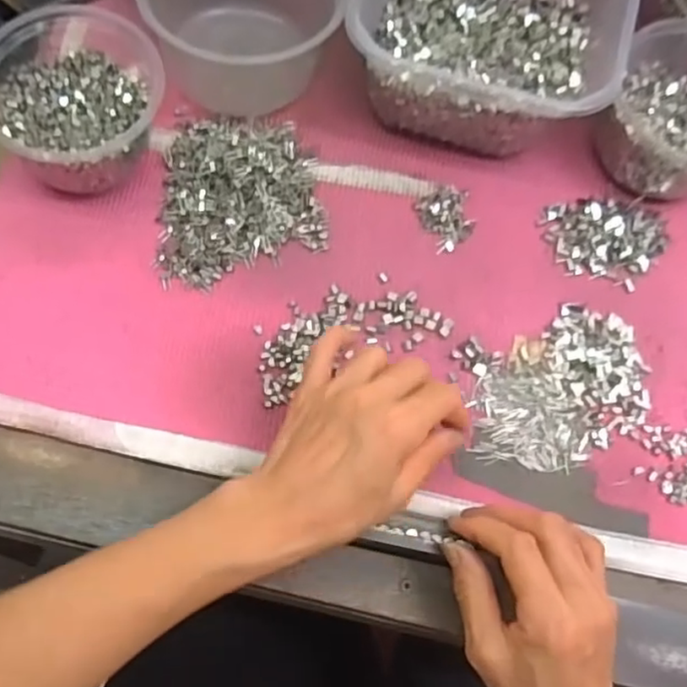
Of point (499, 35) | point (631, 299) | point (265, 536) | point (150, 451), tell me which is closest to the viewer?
point (265, 536)

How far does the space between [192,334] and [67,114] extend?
174mm

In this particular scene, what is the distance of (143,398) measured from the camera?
15.34 inches

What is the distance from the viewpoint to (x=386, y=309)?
0.440 metres

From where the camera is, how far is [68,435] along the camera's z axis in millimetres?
371

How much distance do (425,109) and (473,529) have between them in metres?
0.284

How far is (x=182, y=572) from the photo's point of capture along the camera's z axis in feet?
0.927

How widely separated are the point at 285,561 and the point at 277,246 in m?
0.224

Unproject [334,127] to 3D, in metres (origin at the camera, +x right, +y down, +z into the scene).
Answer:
(-0.012, -0.150, 0.500)

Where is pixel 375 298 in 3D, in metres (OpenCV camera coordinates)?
(0.017, -0.026, 0.443)

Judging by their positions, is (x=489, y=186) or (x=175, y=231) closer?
(x=175, y=231)

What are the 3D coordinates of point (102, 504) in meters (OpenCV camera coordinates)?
(-0.149, 0.099, 0.366)

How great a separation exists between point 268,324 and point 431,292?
11.2 centimetres

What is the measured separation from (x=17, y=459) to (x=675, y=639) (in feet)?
1.336

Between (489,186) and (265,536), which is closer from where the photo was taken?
(265,536)

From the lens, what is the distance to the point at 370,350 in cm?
36.9

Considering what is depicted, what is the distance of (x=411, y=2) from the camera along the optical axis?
1.710 feet

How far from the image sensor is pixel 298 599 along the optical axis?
0.362 metres

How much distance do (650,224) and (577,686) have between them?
31.9cm

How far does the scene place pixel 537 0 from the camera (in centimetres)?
54.2

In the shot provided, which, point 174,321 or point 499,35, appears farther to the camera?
point 499,35

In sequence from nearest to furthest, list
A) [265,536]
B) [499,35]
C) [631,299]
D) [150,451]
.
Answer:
[265,536] → [150,451] → [631,299] → [499,35]

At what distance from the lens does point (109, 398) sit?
38.6cm
